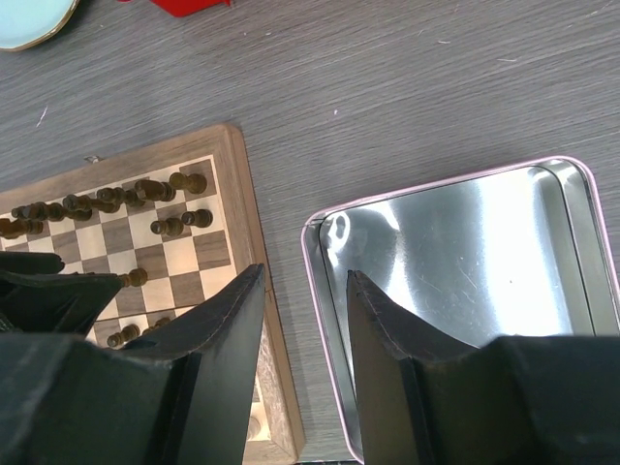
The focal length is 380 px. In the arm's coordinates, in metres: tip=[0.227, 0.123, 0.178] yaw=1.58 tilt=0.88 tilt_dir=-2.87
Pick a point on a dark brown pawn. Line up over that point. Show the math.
Dark brown pawn: at (201, 218)
Where the gripper would land: (369, 248)
Error right in the image ≈ -0.129 m
Error up in the image ≈ 0.022 m
Image right, in the arm's axes = (cos(yaw), sin(yaw)) = (cos(1.58), sin(1.58)) = (-0.009, 1.000)
Image up, in the arm's axes = (-sin(yaw), cos(yaw)) = (-1.000, -0.009)
Move = error right * image right + error up * image up = -0.129 * (-0.009, 1.000) + 0.022 * (-1.000, -0.009) = (-0.021, -0.129) m
Goal = tip + move = (0.227, 0.123) + (-0.021, -0.129) = (0.206, -0.006) m
Distance to move = sqrt((-0.021)^2 + (-0.129)^2) = 0.131 m
Lined up to begin with (within 0.02 m)? 0.131 >= 0.02, so no
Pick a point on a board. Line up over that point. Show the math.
Board: at (190, 265)
Where the gripper would land: (369, 248)
Error right in the image ≈ -0.147 m
Error up in the image ≈ -0.018 m
Image right, in the arm's axes = (cos(yaw), sin(yaw)) = (cos(1.58), sin(1.58)) = (-0.009, 1.000)
Image up, in the arm's axes = (-sin(yaw), cos(yaw)) = (-1.000, -0.009)
Move = error right * image right + error up * image up = -0.147 * (-0.009, 1.000) + (-0.018) * (-1.000, -0.009) = (0.019, -0.147) m
Goal = tip + move = (0.227, 0.123) + (0.019, -0.147) = (0.246, -0.024) m
Distance to move = sqrt(0.019^2 + (-0.147)^2) = 0.148 m
Lined up to begin with (within 0.02 m)? 0.148 >= 0.02, so no
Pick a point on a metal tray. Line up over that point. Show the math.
Metal tray: at (494, 252)
Where the gripper would land: (369, 248)
Error right in the image ≈ 0.093 m
Error up in the image ≈ 0.000 m
Image right, in the arm's axes = (cos(yaw), sin(yaw)) = (cos(1.58), sin(1.58)) = (-0.009, 1.000)
Image up, in the arm's axes = (-sin(yaw), cos(yaw)) = (-1.000, -0.009)
Move = error right * image right + error up * image up = 0.093 * (-0.009, 1.000) + 0.000 * (-1.000, -0.009) = (-0.001, 0.093) m
Goal = tip + move = (0.227, 0.123) + (-0.001, 0.093) = (0.226, 0.216) m
Distance to move = sqrt((-0.001)^2 + 0.093^2) = 0.093 m
Lined up to begin with (within 0.02 m)? 0.093 >= 0.02, so no
